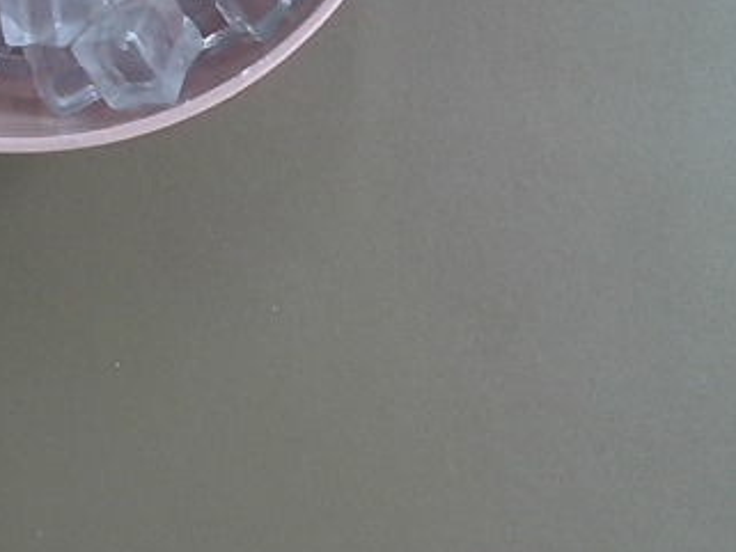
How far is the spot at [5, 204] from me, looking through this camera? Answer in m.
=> ~0.327m
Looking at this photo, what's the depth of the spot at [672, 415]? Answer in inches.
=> ~15.2in
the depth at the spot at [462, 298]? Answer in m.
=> ~0.364m
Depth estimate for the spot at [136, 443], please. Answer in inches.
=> ~13.5in
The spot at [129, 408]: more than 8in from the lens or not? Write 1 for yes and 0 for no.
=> 1
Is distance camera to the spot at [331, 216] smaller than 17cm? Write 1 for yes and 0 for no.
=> 0
